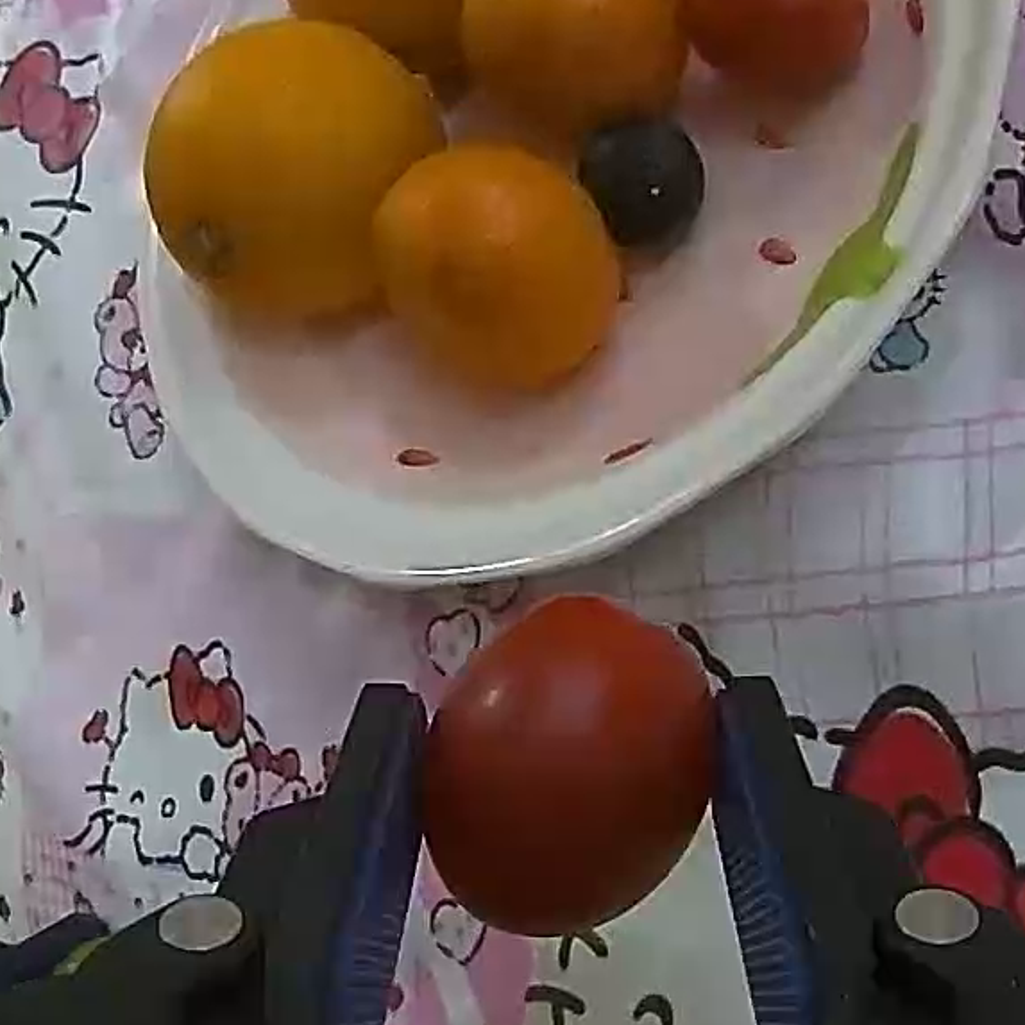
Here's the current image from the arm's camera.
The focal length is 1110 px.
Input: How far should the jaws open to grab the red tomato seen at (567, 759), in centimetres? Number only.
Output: 3.1
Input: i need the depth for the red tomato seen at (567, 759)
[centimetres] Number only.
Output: 11.3
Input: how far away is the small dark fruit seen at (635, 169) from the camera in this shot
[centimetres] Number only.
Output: 19.0
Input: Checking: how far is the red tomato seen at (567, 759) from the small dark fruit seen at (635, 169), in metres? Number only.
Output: 0.113
